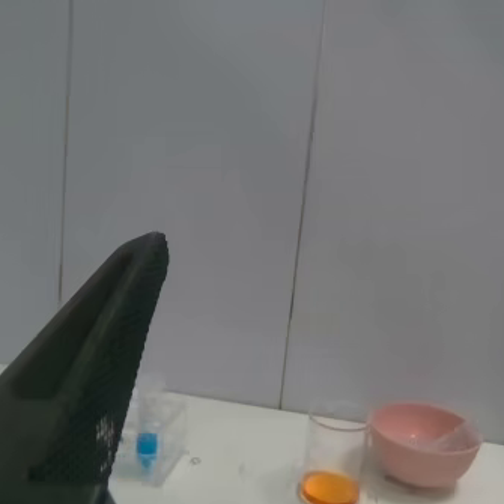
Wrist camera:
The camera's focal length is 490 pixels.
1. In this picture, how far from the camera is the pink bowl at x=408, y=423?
About 71.5 centimetres.
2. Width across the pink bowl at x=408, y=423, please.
About 14.1 centimetres.
